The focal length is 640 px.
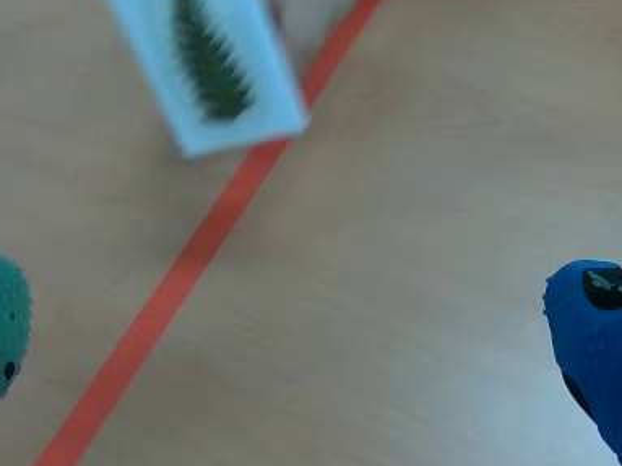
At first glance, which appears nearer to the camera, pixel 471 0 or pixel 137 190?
pixel 137 190

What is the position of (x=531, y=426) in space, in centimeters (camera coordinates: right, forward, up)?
(10.9, 30.3, -9.6)

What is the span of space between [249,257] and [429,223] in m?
0.109

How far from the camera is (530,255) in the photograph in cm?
35.6

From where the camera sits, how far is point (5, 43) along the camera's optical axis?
526 mm

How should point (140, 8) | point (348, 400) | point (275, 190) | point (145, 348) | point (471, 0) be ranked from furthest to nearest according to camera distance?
point (471, 0) → point (275, 190) → point (145, 348) → point (348, 400) → point (140, 8)

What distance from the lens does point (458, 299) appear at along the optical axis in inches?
13.65

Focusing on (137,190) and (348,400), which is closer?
(348,400)

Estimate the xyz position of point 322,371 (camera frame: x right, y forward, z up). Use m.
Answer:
(0.006, 0.335, -0.073)

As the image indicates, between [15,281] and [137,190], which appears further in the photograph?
[137,190]

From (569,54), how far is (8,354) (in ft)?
1.407

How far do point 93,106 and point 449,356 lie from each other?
0.311 metres

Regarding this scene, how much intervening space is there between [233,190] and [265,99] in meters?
0.107

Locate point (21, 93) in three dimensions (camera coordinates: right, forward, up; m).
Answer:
(-0.215, 0.489, 0.104)

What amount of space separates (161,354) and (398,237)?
0.493 ft

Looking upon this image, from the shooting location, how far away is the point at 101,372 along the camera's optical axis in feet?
1.153

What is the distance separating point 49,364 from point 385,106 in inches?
10.39

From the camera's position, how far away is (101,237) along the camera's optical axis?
1.323 feet

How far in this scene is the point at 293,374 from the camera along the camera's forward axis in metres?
0.336

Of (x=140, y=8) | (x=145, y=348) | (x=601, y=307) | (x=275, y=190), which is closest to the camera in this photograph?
(x=601, y=307)

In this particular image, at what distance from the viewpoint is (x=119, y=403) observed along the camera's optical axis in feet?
1.115

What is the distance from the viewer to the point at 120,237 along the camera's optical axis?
0.401 meters

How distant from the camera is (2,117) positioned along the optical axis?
0.478 meters
